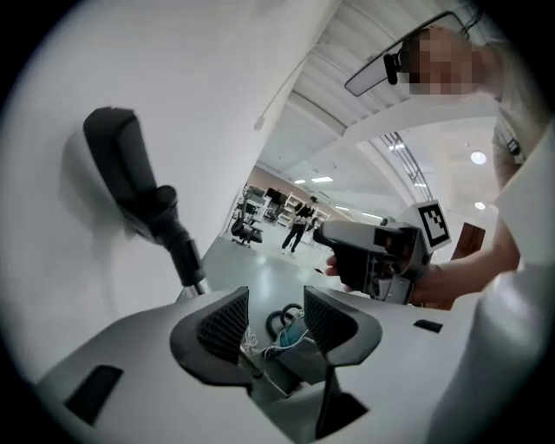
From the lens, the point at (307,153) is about 360 cm away.
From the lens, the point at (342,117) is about 164 cm away.
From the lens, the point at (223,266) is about 128 cm away.
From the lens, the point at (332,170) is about 374 cm away.
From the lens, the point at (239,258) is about 160 cm away.
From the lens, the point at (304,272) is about 214 cm away.
